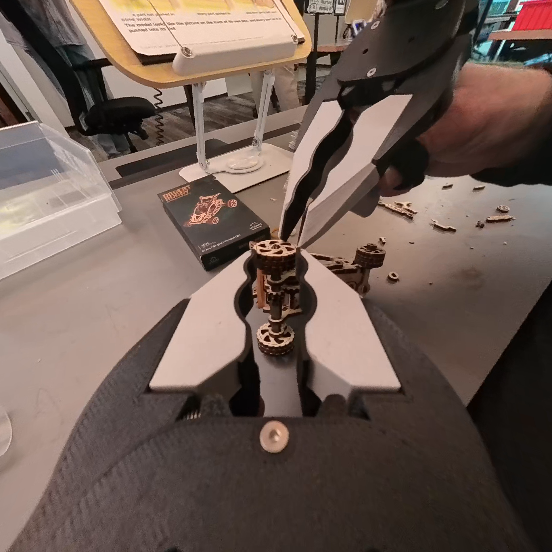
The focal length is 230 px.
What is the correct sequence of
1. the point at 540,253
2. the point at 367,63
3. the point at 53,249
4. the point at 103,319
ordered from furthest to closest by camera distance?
1. the point at 53,249
2. the point at 540,253
3. the point at 103,319
4. the point at 367,63

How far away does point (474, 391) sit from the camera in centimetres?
17.0

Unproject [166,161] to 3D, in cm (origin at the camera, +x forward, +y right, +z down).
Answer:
(52.1, -24.7, -25.7)

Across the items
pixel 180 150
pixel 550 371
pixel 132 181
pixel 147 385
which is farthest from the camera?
pixel 180 150

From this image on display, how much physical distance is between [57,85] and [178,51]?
213.0 centimetres

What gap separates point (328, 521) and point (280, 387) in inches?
5.90

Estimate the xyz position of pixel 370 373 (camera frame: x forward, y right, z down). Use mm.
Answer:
(66, 27, 28)

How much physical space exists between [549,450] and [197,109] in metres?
0.514

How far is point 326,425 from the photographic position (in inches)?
2.00

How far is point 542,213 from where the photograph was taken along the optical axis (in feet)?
1.010

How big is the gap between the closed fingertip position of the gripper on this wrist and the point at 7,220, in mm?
509

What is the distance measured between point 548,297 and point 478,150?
0.167m

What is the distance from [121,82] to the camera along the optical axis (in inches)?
120.63

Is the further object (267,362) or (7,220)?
(7,220)

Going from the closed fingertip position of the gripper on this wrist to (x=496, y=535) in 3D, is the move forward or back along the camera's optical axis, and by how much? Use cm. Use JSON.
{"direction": "back", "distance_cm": 11.2}

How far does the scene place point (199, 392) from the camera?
0.062 meters

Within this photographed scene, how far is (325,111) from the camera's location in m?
0.163

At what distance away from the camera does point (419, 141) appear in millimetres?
165

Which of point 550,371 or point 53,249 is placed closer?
point 550,371

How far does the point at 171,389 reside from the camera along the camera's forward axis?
6.2 centimetres

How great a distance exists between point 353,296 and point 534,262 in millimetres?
296

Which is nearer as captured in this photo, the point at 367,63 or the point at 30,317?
the point at 367,63

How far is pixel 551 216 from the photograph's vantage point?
0.303m

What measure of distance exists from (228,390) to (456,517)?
0.181 ft

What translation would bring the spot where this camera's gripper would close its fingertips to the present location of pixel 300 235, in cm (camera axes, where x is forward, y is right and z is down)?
(-0.1, 1.6, -1.1)

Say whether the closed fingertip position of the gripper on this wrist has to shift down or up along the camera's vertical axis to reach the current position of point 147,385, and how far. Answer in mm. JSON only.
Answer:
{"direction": "down", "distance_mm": 45}

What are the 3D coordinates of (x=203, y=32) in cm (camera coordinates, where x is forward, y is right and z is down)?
(30.7, -9.7, -32.3)
